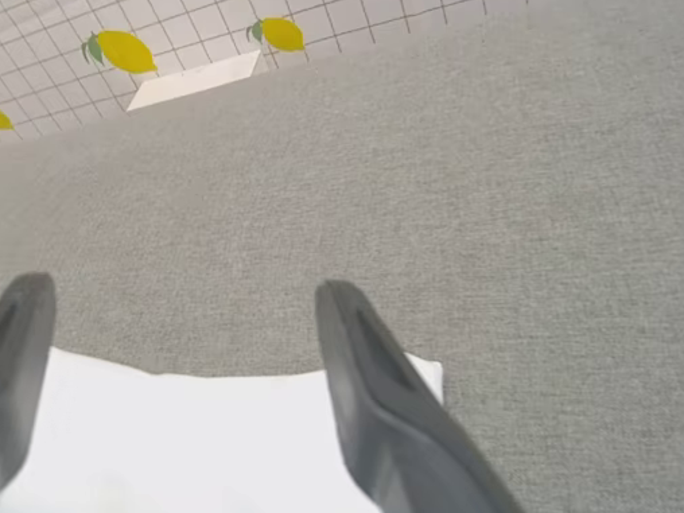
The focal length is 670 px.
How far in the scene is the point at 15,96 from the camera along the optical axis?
1091mm

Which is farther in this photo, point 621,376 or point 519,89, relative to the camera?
point 519,89

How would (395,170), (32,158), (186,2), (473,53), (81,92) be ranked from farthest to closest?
(81,92)
(186,2)
(32,158)
(473,53)
(395,170)

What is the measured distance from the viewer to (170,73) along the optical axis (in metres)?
1.030

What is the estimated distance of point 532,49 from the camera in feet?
1.253

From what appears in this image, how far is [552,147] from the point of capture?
31.7 cm

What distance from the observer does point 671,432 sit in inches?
8.75

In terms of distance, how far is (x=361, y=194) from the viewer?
0.329m

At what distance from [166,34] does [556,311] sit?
87.0 cm

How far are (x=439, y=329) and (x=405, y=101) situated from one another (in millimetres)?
159

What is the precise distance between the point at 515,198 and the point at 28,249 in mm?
277

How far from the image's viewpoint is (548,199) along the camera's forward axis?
295mm

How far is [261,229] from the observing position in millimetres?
332

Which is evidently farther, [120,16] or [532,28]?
[120,16]

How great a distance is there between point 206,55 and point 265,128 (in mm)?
658

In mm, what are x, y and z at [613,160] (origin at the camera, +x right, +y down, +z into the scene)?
(105, -39, 301)

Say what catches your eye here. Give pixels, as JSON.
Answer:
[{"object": "garment", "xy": [190, 508]}]

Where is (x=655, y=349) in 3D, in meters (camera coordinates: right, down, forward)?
(0.095, 0.029, 0.240)
